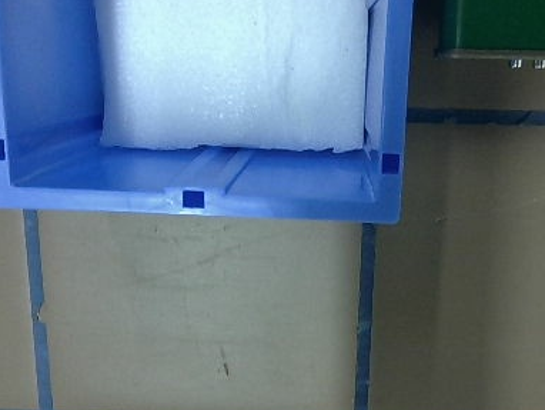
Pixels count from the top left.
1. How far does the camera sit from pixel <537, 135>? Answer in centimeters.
Around 44 cm.
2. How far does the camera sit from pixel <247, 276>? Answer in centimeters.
Around 48 cm.
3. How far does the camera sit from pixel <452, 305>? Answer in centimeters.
Around 47 cm.
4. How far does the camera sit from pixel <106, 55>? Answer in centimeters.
Around 42 cm.
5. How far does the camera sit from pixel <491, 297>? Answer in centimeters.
Around 47 cm.
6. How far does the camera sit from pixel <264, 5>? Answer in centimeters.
Around 40 cm.
